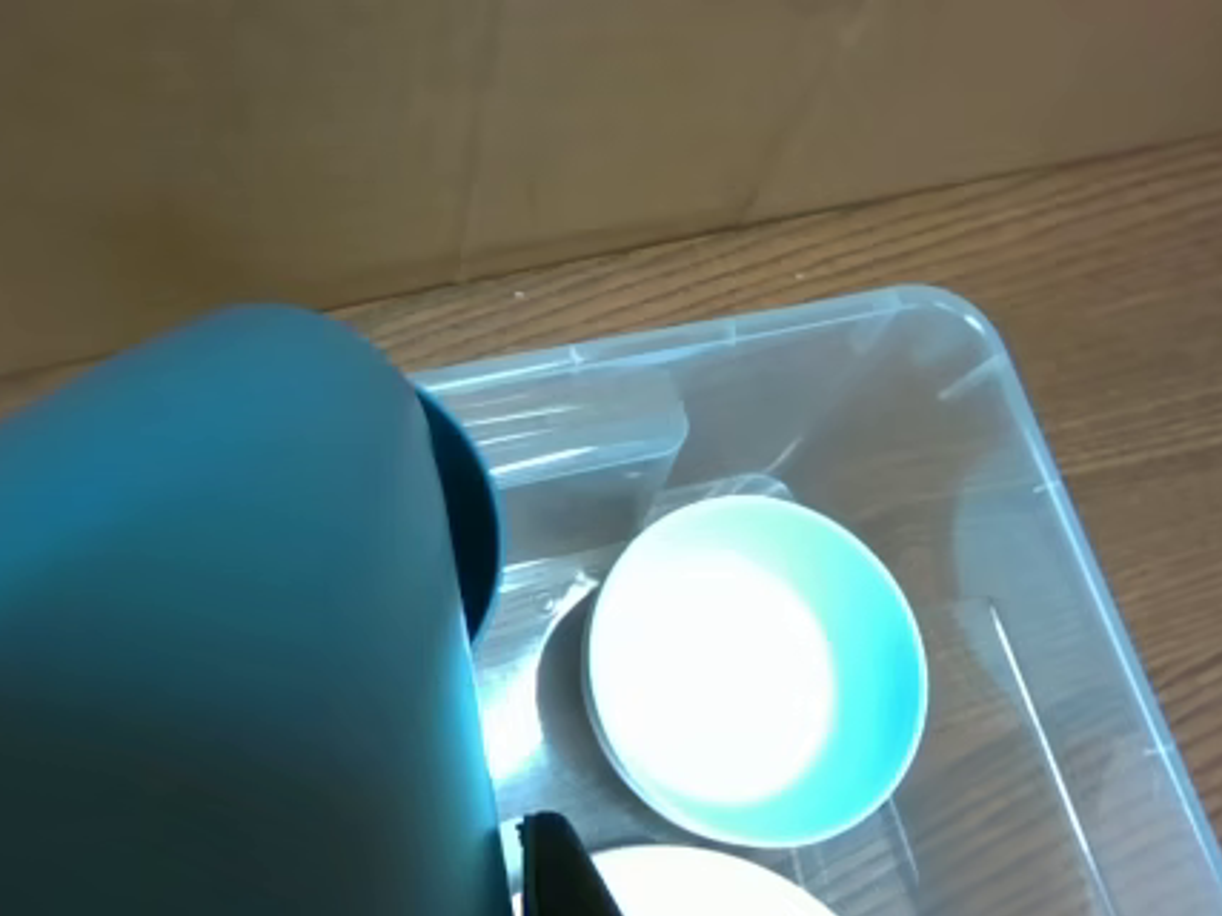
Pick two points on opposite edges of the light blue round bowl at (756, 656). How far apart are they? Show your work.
Physical span ~ 12.2 cm
Opposite edges: (756, 496), (756, 845)
Span in the image = 845 - 496 = 349 px
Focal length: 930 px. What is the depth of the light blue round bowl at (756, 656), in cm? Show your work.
Depth = focal length * physical span / span in the image = 930 * 12.2 / 349 = 32.5 cm
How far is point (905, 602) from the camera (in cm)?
33.2
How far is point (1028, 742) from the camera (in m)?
0.305
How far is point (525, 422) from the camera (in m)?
0.288
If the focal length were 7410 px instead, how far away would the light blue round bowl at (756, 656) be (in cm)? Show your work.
Depth = focal length * physical span / span in the image = 7410 * 12.2 / 349 = 259.0 cm
